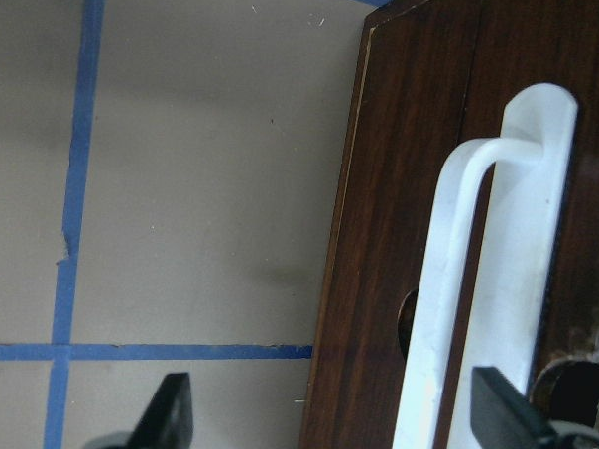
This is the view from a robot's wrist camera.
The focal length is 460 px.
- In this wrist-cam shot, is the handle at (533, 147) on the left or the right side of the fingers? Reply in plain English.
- Right, no doubt.
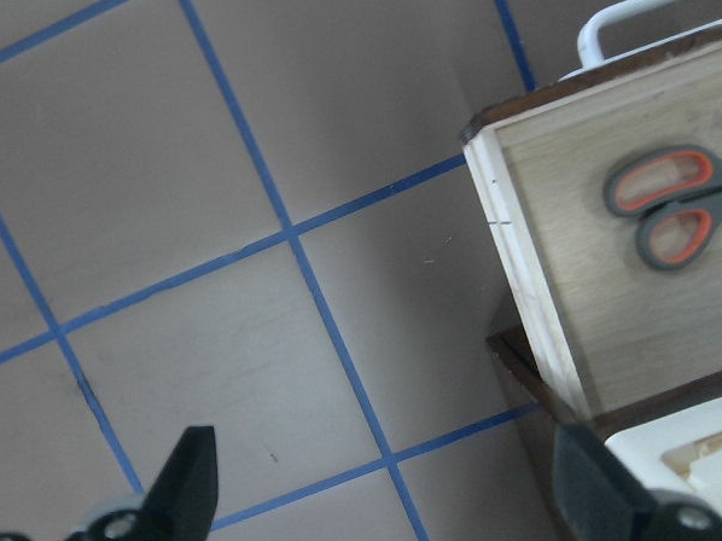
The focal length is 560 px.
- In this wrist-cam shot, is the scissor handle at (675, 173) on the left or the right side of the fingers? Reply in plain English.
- Right, no doubt.
